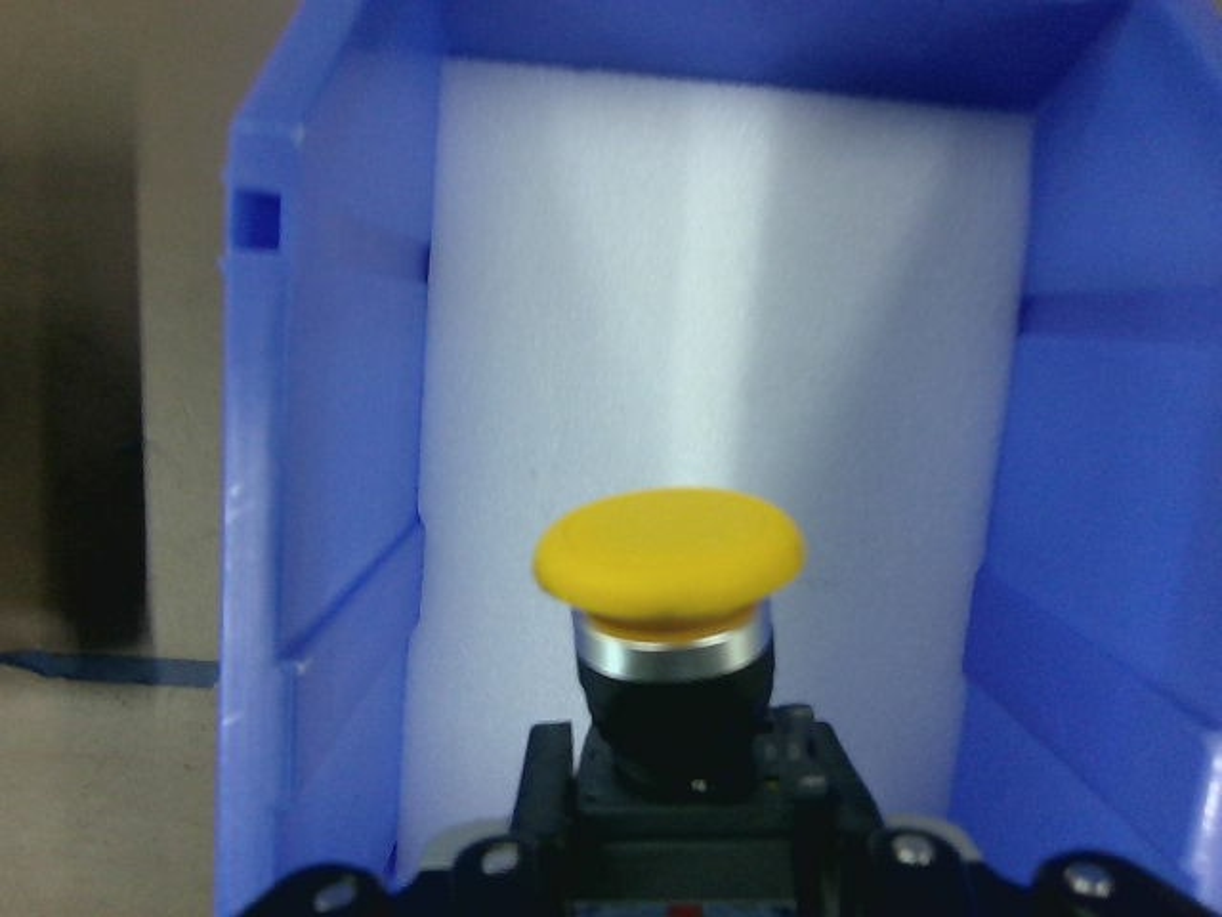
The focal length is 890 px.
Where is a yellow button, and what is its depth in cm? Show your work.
Position in the image: (680, 558)
Edges: (535, 560), (802, 560)
Size in pixels = 802 − 535 = 267 px
True size ≈ 4.2 cm
Depth = focal length × true size / size in pixels = 890 × 4.2 / 267 = 14.0 cm
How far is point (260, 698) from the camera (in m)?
0.164
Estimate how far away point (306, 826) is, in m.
0.185
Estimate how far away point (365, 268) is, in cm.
19.6
